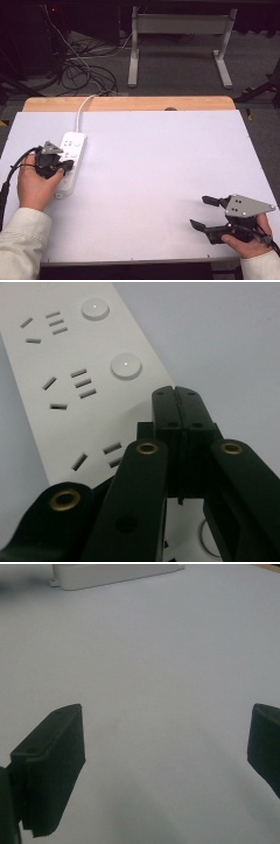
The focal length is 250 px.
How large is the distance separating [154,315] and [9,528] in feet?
0.52

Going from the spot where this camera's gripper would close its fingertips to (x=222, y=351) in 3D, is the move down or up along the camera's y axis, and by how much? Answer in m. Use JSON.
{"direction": "up", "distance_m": 0.043}

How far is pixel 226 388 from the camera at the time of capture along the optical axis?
155 mm

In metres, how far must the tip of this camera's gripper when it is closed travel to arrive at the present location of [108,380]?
0.03

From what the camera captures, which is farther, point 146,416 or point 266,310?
point 266,310

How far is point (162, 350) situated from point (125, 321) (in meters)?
0.04

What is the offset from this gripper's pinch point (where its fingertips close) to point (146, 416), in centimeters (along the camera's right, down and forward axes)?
(-0.9, 0.2, 0.2)

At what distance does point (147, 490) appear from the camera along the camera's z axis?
0.06m

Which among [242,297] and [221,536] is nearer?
[221,536]

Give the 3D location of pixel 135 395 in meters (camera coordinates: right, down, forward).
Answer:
(-0.002, -0.012, 0.119)

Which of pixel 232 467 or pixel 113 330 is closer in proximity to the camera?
pixel 232 467

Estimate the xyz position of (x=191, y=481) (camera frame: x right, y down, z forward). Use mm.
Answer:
(17, 20, 83)

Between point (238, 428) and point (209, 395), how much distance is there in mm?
26

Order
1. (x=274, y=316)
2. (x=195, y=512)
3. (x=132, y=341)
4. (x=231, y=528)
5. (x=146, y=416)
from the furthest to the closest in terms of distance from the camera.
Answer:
(x=274, y=316)
(x=132, y=341)
(x=146, y=416)
(x=195, y=512)
(x=231, y=528)

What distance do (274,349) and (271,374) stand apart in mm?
22

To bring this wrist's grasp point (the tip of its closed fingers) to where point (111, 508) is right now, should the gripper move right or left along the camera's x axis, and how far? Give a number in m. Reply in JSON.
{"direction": "left", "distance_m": 0.018}

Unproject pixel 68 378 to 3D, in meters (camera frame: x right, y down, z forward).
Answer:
(-0.034, -0.021, 0.122)

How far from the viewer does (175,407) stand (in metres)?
0.09

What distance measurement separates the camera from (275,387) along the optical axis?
154 mm

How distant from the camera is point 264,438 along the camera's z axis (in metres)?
0.14

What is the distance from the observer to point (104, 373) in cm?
12.4

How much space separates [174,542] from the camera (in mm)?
83

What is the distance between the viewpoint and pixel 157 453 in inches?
2.90

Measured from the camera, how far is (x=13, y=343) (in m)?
0.13

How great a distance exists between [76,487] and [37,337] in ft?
0.32

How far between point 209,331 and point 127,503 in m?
0.15

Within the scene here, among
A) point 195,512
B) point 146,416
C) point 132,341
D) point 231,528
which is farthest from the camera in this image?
point 132,341
